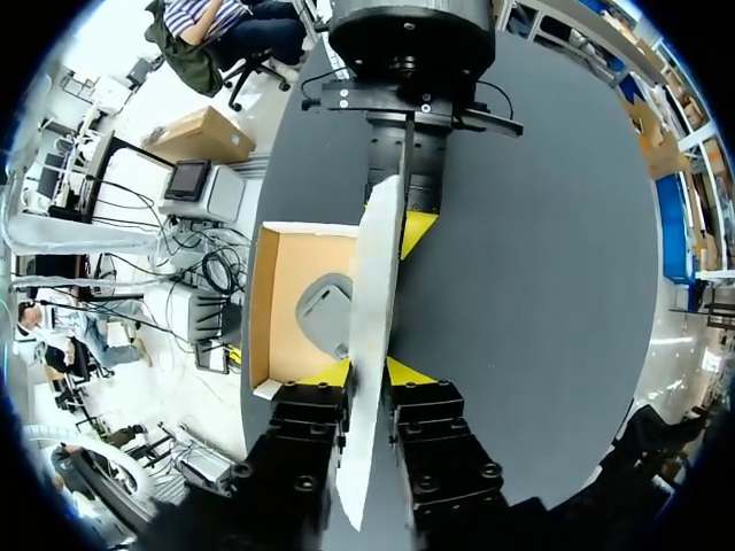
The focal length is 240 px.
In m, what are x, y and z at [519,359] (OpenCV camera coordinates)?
(0.178, 0.100, 0.237)

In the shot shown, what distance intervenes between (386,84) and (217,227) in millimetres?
1134

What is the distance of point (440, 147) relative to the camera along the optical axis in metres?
0.128

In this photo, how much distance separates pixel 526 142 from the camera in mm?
239

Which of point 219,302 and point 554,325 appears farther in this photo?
point 219,302

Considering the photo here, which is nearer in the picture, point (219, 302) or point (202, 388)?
point (219, 302)

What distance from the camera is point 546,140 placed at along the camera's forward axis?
9.23 inches

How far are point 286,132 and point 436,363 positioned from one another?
1.153 feet

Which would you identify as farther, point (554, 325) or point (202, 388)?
point (202, 388)

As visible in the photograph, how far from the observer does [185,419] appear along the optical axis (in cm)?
115.6

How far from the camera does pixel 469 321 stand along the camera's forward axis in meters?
0.247

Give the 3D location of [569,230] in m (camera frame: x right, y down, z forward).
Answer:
(0.257, -0.060, 0.231)

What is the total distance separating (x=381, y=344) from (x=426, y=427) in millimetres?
42

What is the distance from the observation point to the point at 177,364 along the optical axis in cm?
116.8

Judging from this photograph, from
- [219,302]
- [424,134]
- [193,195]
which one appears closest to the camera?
[424,134]

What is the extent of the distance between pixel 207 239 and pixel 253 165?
0.446 m

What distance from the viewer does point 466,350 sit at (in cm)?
24.6

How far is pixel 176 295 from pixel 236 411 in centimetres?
76.7

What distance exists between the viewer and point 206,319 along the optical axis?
904 millimetres

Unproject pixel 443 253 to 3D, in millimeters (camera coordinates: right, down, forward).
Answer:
(79, -25, 252)

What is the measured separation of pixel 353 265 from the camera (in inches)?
10.27

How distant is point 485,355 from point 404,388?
20.1 cm

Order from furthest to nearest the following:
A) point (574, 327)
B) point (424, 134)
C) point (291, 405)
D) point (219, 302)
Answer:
point (219, 302)
point (574, 327)
point (424, 134)
point (291, 405)
